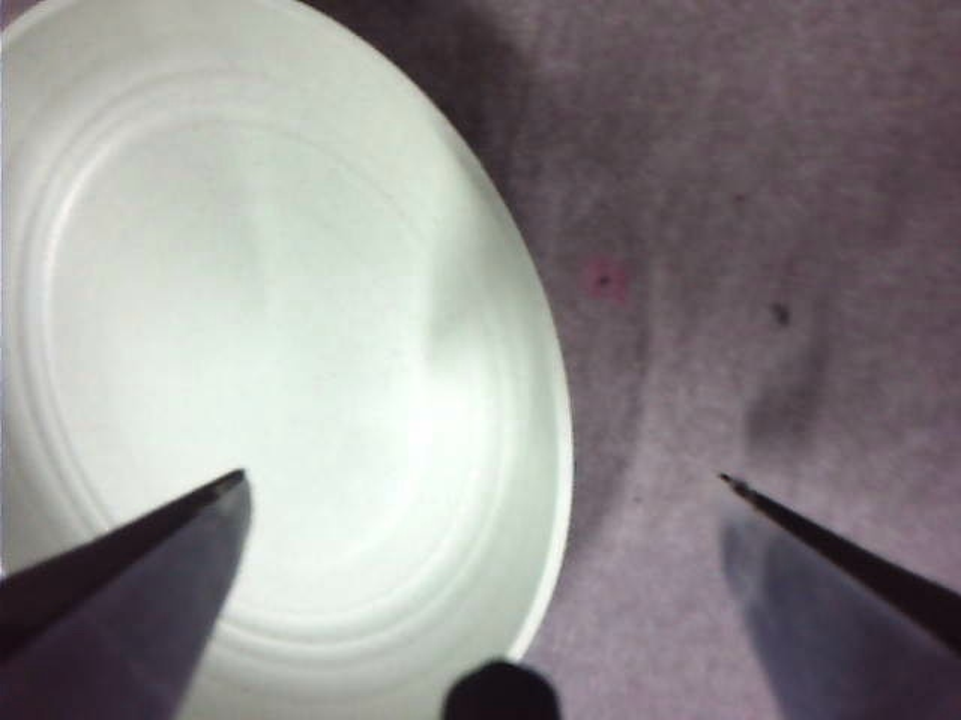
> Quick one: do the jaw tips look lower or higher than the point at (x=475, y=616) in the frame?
Higher
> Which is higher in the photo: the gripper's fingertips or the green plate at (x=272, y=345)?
The green plate at (x=272, y=345)
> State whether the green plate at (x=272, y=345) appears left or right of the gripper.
Left
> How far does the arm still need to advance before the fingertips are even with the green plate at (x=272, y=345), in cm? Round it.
Roughly 6 cm
